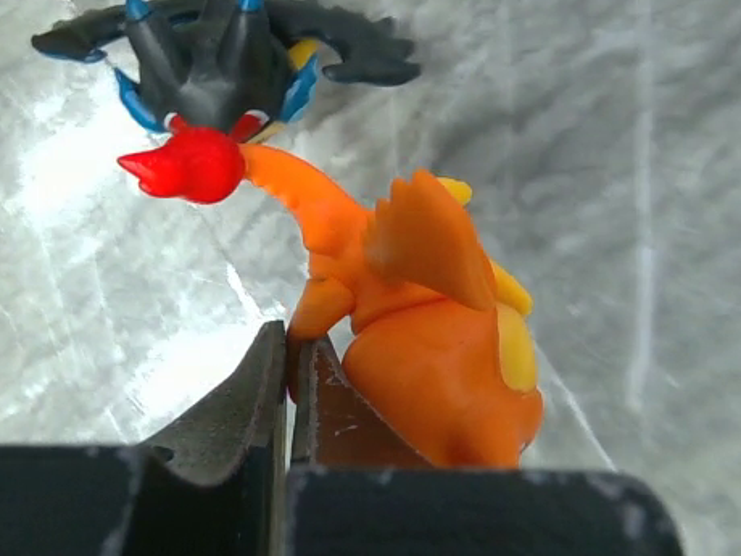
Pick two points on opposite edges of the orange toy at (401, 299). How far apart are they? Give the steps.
True span ≈ 4.6 cm
Edges: (288, 331), (505, 271)
Span in pixels = √((505 − 288)² + (331 − 271)²) = 225 px
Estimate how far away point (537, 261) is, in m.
0.202
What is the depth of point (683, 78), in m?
0.184
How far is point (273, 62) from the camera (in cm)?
13.7
